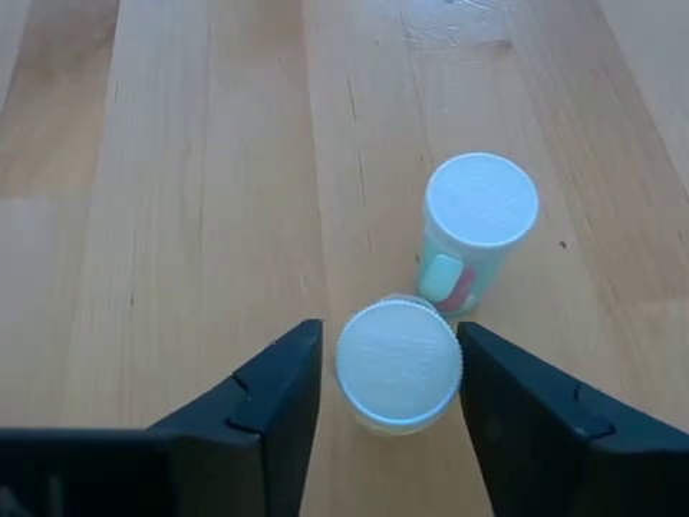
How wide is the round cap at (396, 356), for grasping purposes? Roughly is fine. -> Approximately 1 in
